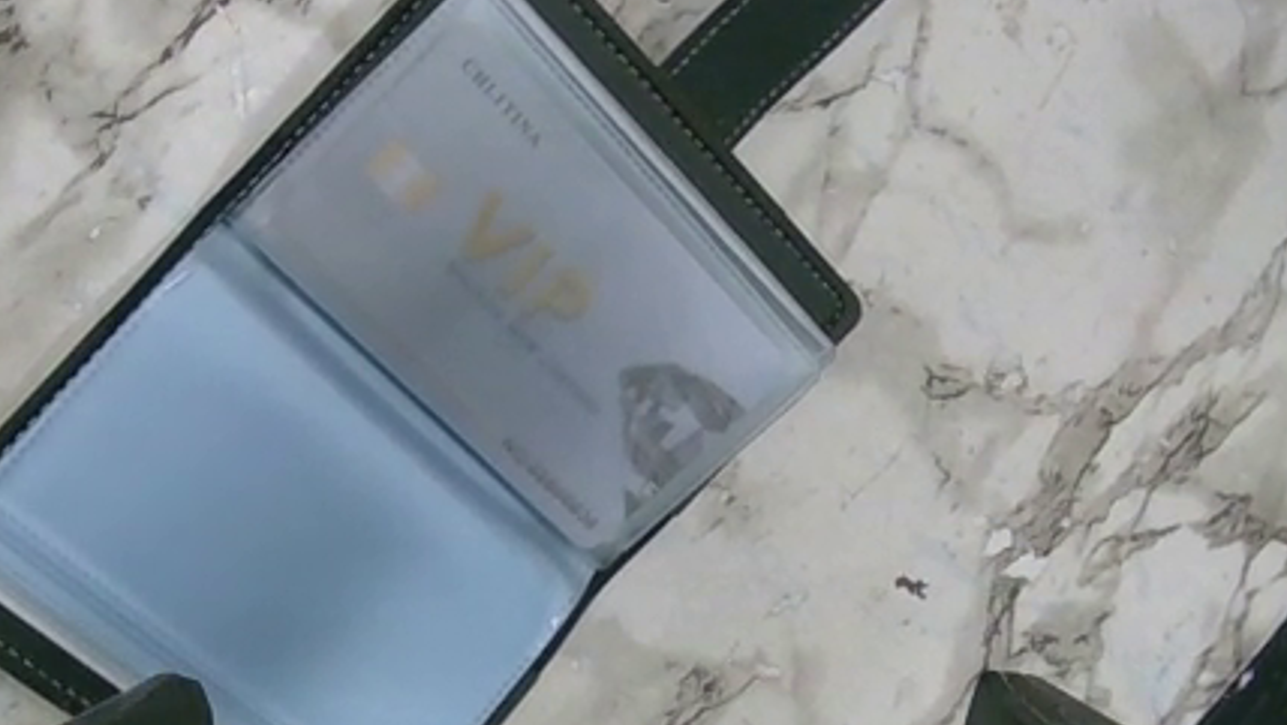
the card holder near (455,341) depth: 236 mm.
true width of the greyish credit card near (482,224): 61 mm.
longest extent of the greyish credit card near (482,224): 93 mm.
distance camera to the greyish credit card near (482,224): 229 mm.
